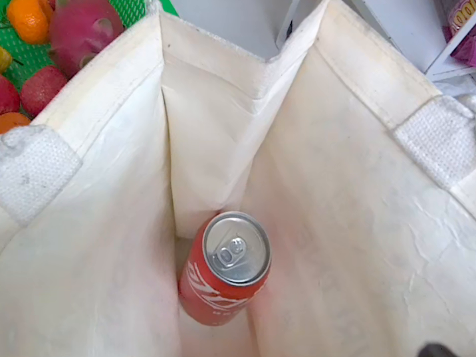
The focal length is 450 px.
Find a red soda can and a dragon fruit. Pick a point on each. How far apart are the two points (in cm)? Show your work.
Red soda can: pixel (227, 264), depth ~ 32.9 cm
Dragon fruit: pixel (86, 26), depth ~ 46.7 cm
Offset in the image plane ~ 23.6 cm
Depth offset = 46.7 - 32.9 = 13.8 cm
Distance = sqrt(offset in the image plane**2 + depth offset**2) = sqrt(23.6**2 + 13.8**2) = 27.3 cm
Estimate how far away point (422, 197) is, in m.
0.238
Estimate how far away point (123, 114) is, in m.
0.226
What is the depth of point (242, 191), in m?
0.378
